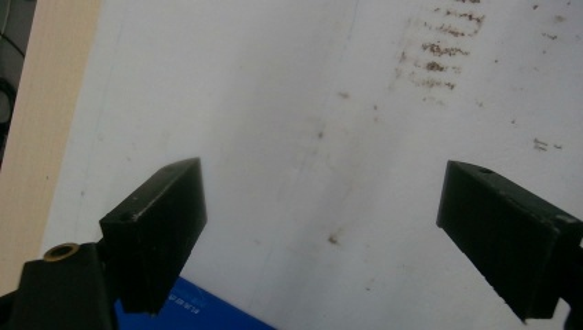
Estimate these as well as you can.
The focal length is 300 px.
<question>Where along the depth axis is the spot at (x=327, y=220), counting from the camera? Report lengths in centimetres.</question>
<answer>21.6 cm.</answer>
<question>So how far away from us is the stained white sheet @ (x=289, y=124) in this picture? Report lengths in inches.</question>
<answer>8.6 in.</answer>
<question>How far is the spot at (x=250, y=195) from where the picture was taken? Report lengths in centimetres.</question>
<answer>22.8 cm.</answer>
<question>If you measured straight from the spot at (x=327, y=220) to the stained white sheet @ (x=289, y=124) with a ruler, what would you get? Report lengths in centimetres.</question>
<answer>7.5 cm.</answer>
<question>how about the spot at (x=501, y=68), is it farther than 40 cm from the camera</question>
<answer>No.</answer>
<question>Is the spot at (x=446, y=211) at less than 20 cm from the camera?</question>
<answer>Yes.</answer>
